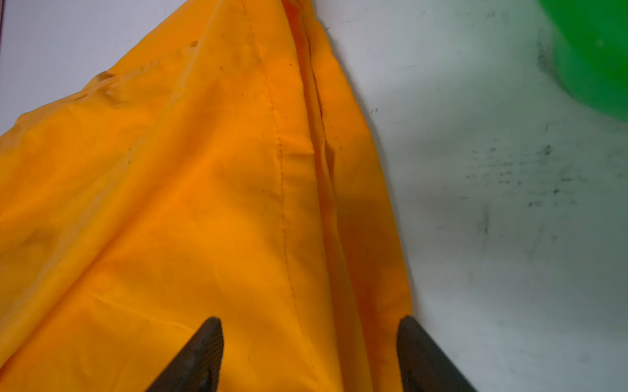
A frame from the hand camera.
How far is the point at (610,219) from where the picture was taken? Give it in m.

Roughly 0.122 m

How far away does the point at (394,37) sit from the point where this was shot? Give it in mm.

Roughly 157 mm

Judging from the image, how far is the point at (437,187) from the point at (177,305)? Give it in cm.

Roughly 15.9 cm

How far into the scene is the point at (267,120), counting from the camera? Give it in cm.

Roughly 15.6 cm

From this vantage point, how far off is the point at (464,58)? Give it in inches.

Roughly 5.7 in

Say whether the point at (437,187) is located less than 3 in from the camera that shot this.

No

